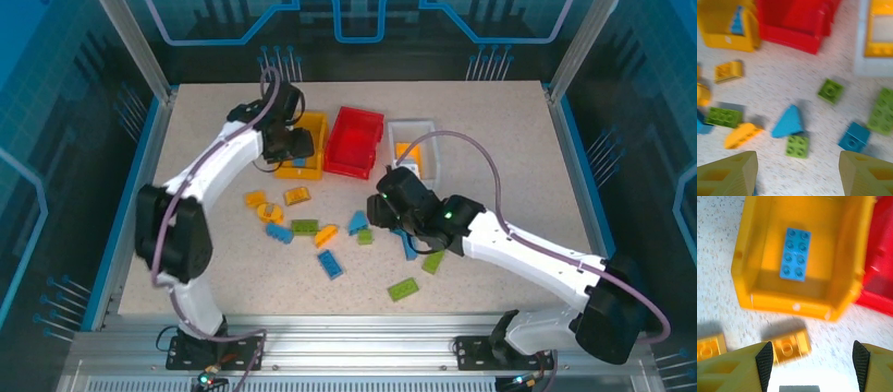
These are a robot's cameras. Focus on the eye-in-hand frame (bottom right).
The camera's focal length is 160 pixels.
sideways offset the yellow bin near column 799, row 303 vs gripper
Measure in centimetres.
left 1.7 cm
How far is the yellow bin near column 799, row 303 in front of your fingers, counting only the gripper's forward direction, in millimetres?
roughly 92 mm
